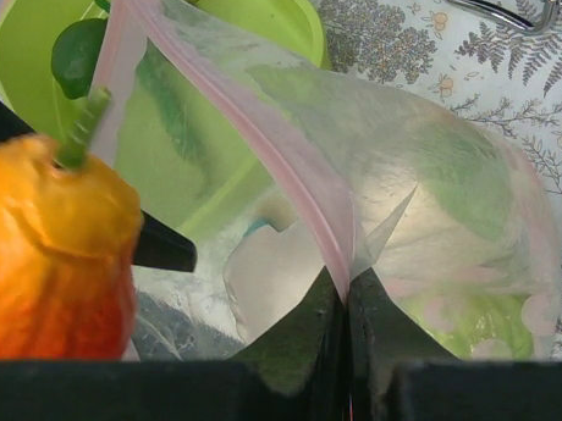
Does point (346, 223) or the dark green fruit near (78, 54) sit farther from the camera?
the dark green fruit near (78, 54)
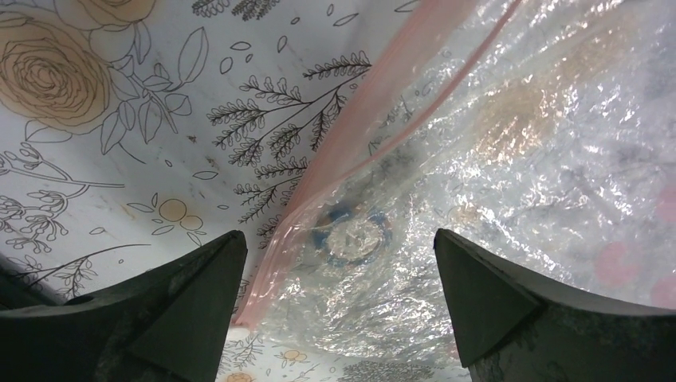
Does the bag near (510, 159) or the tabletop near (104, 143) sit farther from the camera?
the bag
